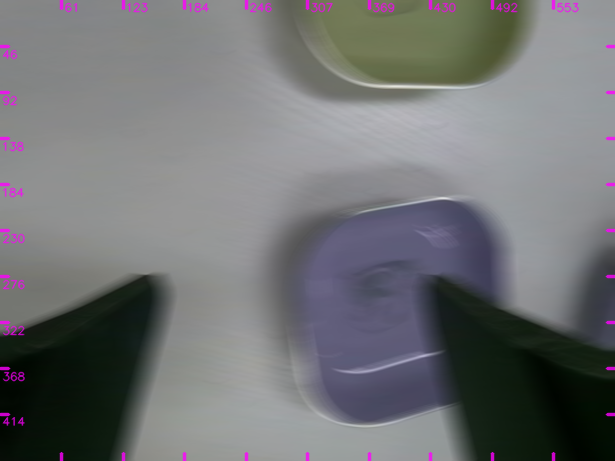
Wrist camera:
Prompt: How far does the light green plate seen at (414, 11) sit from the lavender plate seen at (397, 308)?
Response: approx. 19.7 cm

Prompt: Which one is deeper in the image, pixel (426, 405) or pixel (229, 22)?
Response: pixel (426, 405)

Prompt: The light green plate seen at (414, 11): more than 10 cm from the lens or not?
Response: yes

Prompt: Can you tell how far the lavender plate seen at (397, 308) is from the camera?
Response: approx. 31.4 cm

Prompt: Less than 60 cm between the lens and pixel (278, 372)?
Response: yes

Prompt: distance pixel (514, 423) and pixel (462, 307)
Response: approx. 3.5 cm

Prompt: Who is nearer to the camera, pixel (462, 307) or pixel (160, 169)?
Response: pixel (462, 307)

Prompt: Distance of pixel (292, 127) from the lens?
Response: approx. 27.6 cm

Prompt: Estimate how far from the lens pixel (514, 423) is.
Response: approx. 8.7 cm

